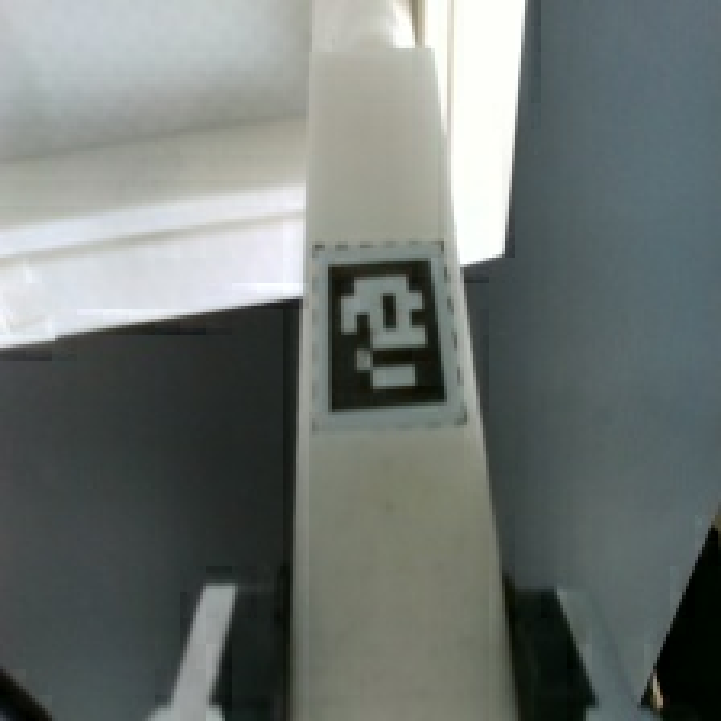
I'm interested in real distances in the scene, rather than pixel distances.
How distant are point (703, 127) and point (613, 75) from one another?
4.4 cm

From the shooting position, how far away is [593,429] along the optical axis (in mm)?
277

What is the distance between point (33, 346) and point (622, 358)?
283 millimetres

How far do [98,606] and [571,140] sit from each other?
31.6 centimetres

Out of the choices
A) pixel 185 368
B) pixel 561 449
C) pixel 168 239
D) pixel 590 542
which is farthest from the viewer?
pixel 590 542

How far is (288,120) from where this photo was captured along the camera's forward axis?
18.8 cm

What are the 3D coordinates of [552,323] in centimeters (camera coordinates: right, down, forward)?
(8.9, -0.8, 24.4)

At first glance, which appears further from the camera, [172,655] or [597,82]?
[172,655]

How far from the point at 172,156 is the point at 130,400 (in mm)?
99

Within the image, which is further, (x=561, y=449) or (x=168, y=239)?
(x=561, y=449)

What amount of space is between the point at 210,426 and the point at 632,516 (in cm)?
25.0

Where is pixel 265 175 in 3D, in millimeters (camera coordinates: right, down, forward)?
(-35, -35, 176)

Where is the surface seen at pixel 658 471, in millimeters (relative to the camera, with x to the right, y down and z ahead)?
(169, 38, 294)

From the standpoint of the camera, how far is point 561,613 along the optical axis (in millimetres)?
80

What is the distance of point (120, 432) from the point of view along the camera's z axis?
26.2 cm

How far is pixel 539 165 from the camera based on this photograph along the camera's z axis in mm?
208

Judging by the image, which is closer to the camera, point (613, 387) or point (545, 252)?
point (545, 252)

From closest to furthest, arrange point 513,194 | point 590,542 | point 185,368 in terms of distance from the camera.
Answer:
point 513,194 < point 185,368 < point 590,542

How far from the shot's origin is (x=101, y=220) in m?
0.175

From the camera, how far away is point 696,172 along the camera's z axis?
0.212 m

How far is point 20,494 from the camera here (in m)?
0.280

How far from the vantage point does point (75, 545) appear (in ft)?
0.988

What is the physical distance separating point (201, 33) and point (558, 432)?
0.685 feet
